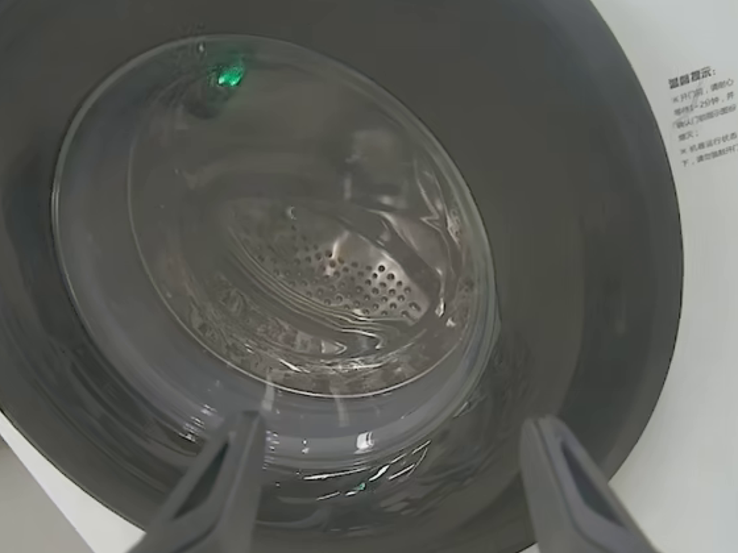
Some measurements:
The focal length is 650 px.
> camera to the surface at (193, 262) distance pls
45.1 cm
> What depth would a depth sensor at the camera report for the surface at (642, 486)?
42.3 cm
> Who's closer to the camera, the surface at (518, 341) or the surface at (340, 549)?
the surface at (518, 341)
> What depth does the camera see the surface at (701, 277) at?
35.8 cm
